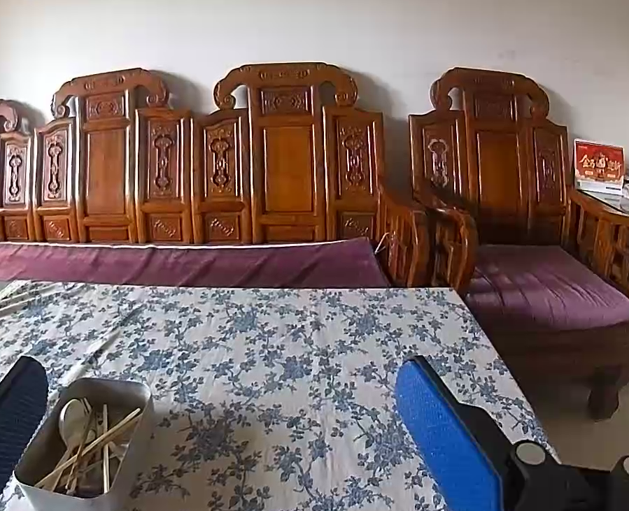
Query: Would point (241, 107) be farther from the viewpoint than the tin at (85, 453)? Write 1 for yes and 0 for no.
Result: 1
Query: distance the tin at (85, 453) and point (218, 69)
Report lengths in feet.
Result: 5ft.
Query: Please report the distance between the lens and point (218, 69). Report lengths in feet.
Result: 5ft.
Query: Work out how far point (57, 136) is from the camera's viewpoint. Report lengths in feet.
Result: 5ft.
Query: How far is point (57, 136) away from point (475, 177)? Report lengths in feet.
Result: 5ft.
